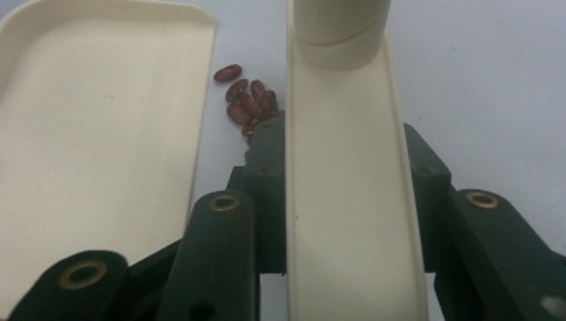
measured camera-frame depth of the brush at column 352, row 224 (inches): 2.8
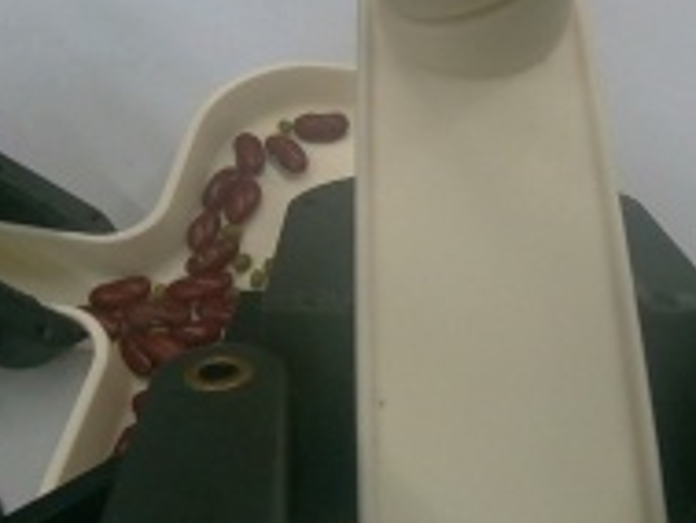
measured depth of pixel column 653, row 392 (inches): 3.1
